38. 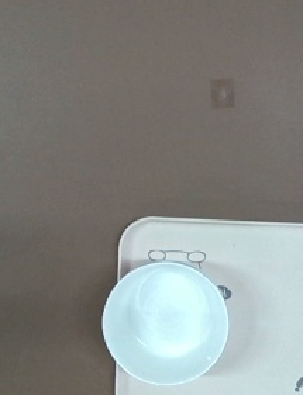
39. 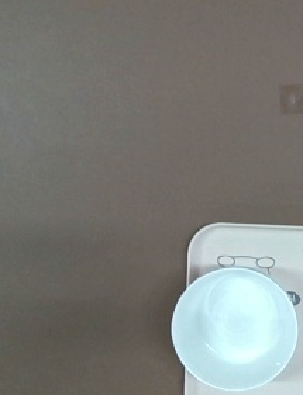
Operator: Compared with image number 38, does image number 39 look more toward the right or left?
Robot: left
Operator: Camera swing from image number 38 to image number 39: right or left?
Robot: left
